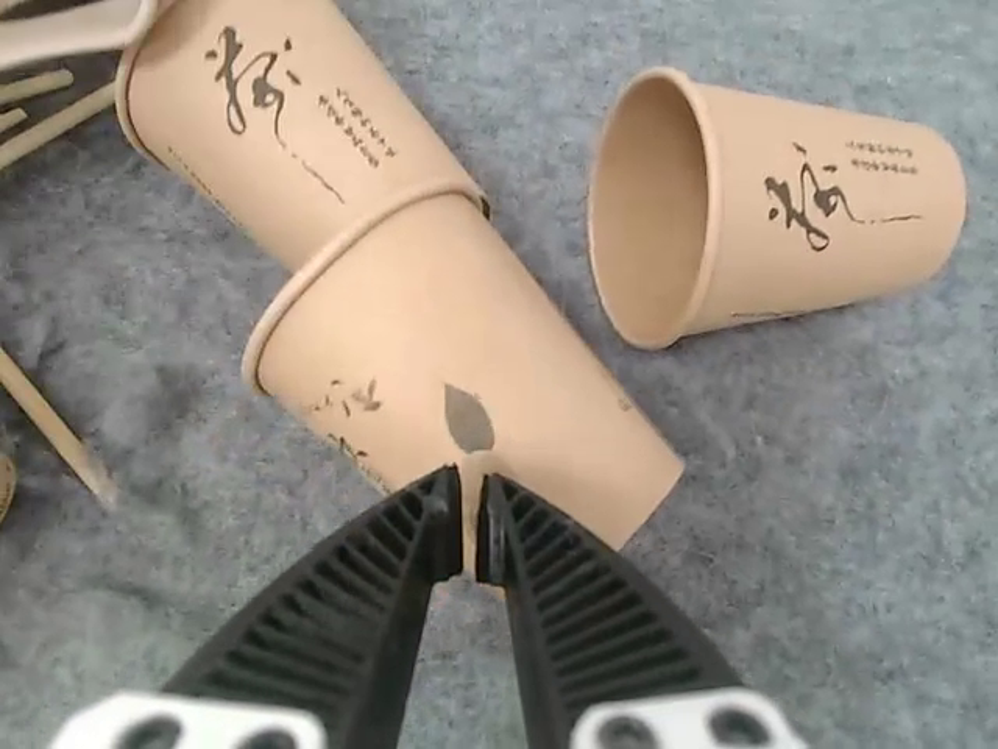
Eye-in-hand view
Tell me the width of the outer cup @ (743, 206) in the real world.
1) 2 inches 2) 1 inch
1) 2 inches
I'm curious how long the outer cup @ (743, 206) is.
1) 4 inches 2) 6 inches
1) 4 inches
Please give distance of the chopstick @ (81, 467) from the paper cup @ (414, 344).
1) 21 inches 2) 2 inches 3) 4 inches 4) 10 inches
3) 4 inches
